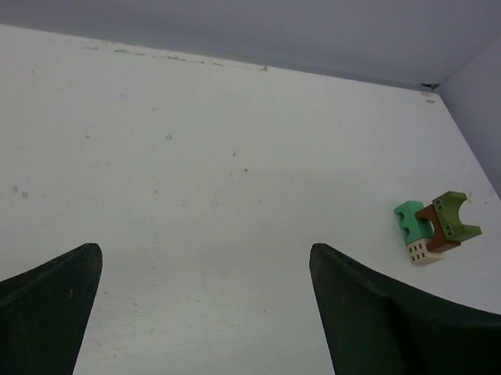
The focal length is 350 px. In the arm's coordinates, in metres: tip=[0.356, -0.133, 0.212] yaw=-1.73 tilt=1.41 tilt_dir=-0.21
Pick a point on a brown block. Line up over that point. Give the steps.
Brown block: pixel (439, 243)
Going straight down, the gripper lands at: (134, 353)
Error right in the picture ~ 0.384 m
Error up in the picture ~ 0.153 m
Picture right, in the arm's axes = (cos(yaw), sin(yaw)) = (cos(-1.73), sin(-1.73)) = (-0.159, -0.987)
Picture up, in the arm's axes = (-sin(yaw), cos(yaw)) = (0.987, -0.159)
Move = error right * picture right + error up * picture up = 0.384 * (-0.159, -0.987) + 0.153 * (0.987, -0.159) = (0.090, -0.403) m
Goal = tip + move = (0.356, -0.133) + (0.090, -0.403) = (0.446, -0.536) m
Length of the move = sqrt(0.090**2 + (-0.403)**2) = 0.413 m
Lined up before the move (within 0.02 m)? 0.413 >= 0.02, so no
